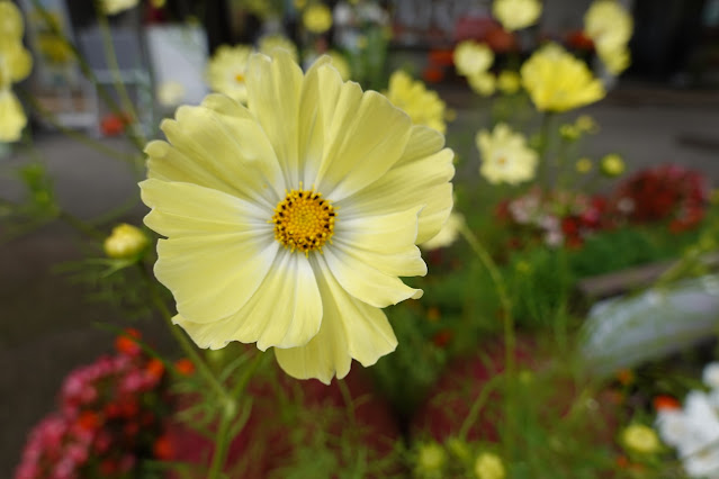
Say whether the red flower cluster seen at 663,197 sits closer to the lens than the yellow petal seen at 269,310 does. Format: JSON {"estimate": false}
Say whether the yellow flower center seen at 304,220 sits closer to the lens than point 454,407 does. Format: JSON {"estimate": true}
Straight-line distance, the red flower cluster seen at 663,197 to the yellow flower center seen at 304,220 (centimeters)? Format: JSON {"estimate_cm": 52.0}
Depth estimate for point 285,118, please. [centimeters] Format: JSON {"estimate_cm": 12.0}
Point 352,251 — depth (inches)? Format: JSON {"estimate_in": 5.2}
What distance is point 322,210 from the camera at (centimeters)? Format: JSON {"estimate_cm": 13.4}
